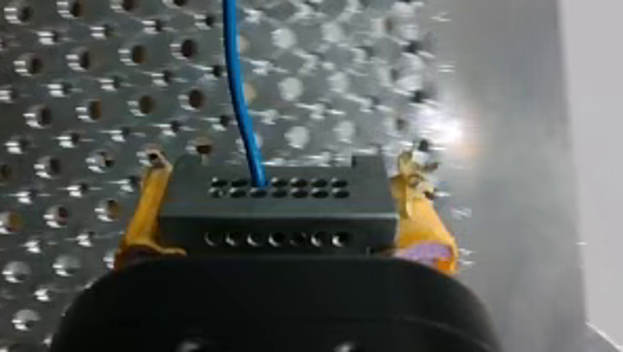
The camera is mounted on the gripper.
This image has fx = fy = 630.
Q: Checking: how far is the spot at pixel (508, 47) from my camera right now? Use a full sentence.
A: The distance from the camera to the spot at pixel (508, 47) is 10.3 inches.
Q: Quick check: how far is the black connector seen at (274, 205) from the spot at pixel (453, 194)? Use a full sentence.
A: Taking depth into account, the black connector seen at (274, 205) and the spot at pixel (453, 194) are 6.6 inches apart.
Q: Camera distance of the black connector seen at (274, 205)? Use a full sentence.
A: From where the picture was taken, the black connector seen at (274, 205) is about 4.4 inches away.
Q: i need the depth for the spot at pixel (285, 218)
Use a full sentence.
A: The spot at pixel (285, 218) is at a depth of 4.3 inches.
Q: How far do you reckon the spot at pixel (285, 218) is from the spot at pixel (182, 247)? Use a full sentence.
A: The 3D distance between the spot at pixel (285, 218) and the spot at pixel (182, 247) comes to 0.8 inches.
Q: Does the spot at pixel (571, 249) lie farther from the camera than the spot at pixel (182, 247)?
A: yes
